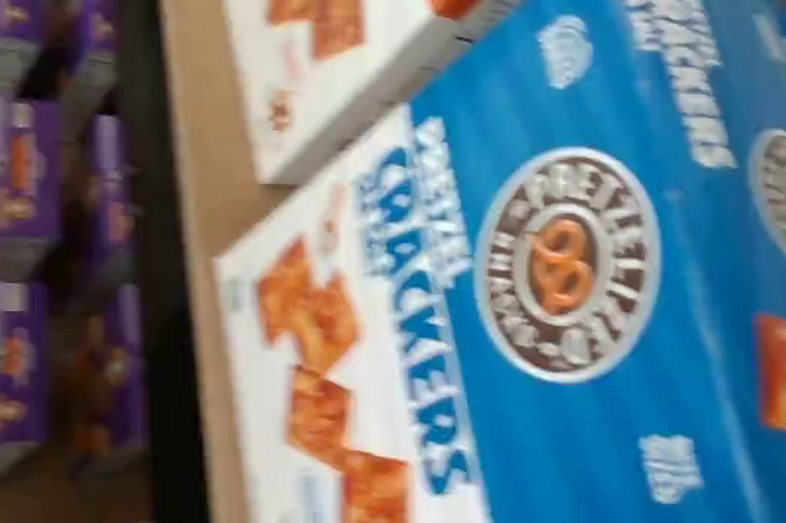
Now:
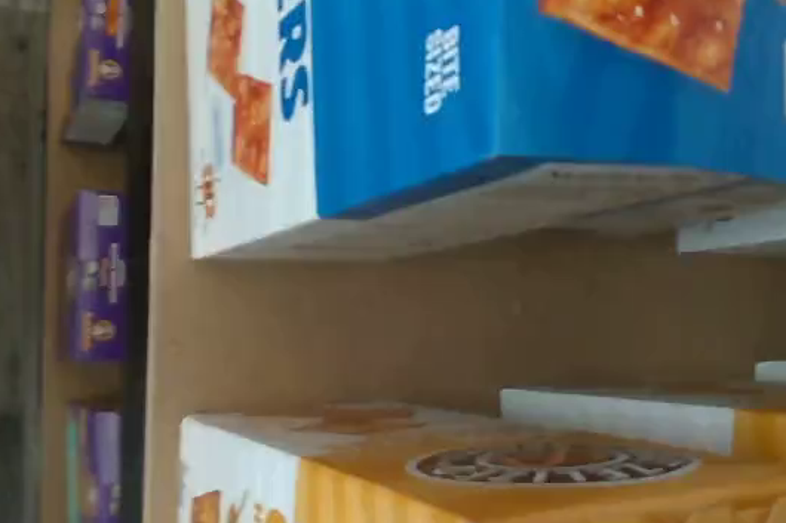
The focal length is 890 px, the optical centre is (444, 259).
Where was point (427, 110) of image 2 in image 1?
[659, 499]
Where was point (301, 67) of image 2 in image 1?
[457, 450]
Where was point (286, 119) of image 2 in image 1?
[437, 494]
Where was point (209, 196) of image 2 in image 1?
out of view
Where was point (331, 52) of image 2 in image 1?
[501, 441]
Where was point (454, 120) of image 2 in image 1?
[699, 510]
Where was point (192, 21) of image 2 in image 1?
[248, 394]
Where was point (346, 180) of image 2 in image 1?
out of view
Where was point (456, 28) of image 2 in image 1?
[684, 437]
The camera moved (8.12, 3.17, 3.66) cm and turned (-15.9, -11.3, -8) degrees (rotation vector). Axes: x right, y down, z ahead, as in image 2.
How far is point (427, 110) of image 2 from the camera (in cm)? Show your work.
In image 1: (659, 499)
Lens distortion: small
Without the rotation = (659, 499) rotated by (15.9, 11.3, 8) degrees = (824, 294)
Disparity in x = 824 - 427 = 397 px
Pixels from centre = 824 - 444 = 380 px
Depth = (focal length × move right - pixels from centre × move ahead) / disparity = (890 × 8.12 - 380 × 3.66) / 397 = (7226.8 - 1390.8) / 397 = 5836 / 397 = 14.7 cm
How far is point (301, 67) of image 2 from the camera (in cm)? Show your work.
In image 1: (457, 450)
Lens distortion: small
Without the rotation = (457, 450) rotated by (15.9, 11.3, 8) degrees = (624, 214)
Disparity in x = 624 - 301 = 323 px
Pixels from centre = 624 - 444 = 180 px
Depth = (focal length × move right - pixels from centre × move ahead) / disparity = (890 × 8.12 - 180 × 3.66) / 323 = (7226.8 - 658.8) / 323 = 6568 / 323 = 20.3 cm
